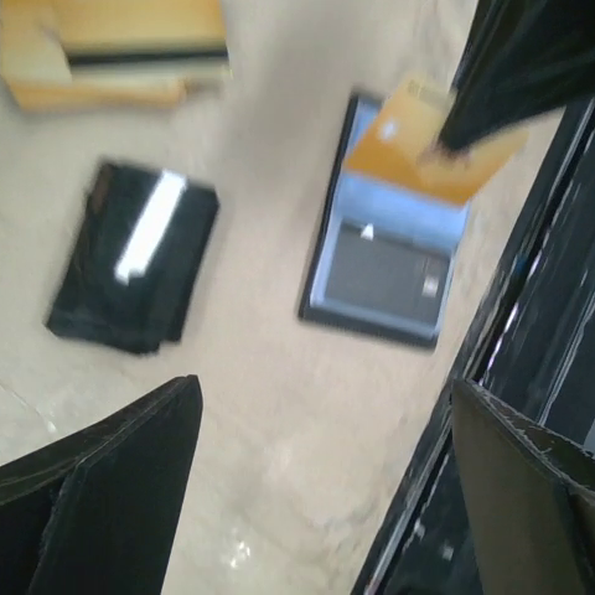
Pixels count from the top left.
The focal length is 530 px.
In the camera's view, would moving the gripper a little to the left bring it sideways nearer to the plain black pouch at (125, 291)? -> Yes.
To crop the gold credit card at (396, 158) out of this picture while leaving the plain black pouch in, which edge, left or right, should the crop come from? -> Right.
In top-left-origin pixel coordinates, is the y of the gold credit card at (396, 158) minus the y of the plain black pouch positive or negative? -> Negative.
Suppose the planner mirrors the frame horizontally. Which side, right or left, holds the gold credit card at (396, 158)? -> Left.
